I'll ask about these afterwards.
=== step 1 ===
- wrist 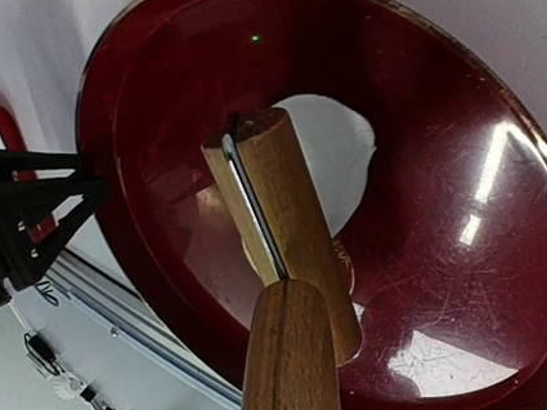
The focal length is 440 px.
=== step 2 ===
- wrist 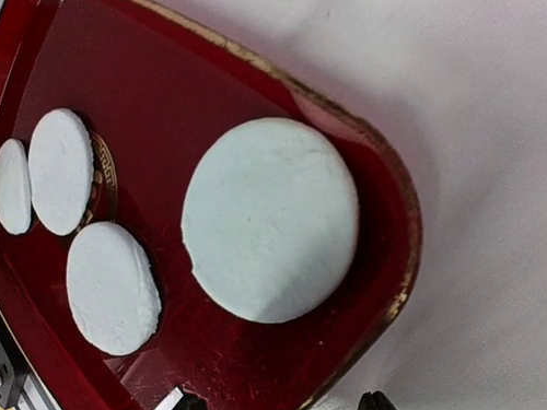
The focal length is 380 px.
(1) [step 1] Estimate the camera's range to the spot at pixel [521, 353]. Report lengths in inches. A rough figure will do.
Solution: 7
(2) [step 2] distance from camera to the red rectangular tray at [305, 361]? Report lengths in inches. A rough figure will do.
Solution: 4
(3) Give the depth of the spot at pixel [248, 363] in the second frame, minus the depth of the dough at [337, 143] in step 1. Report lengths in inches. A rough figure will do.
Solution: -3
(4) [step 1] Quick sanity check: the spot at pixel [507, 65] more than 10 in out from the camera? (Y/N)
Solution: N.
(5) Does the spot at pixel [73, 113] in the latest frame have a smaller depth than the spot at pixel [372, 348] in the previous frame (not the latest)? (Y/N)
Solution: Y.
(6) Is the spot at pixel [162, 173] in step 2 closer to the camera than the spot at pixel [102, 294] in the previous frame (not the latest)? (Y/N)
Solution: Y.
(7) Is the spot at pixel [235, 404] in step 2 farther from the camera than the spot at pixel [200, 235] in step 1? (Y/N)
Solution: N.
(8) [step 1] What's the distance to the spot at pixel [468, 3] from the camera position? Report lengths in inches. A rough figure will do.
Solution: 5
